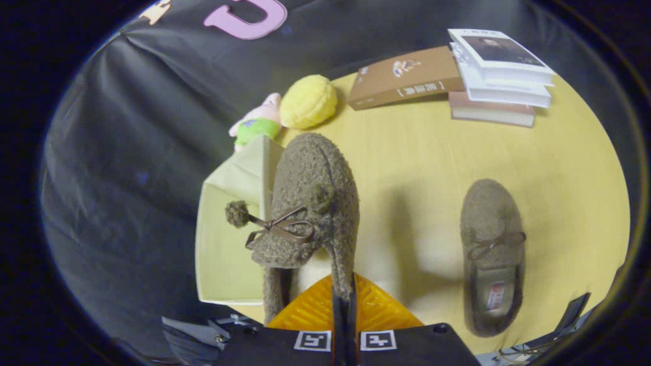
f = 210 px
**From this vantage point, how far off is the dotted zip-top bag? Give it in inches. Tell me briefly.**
The camera can't see the dotted zip-top bag from here.

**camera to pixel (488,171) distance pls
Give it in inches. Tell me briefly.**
It's 10 inches away.

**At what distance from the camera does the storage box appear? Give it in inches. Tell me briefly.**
I'd say 15 inches.

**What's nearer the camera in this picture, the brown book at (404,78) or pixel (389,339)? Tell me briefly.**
Looks like pixel (389,339).

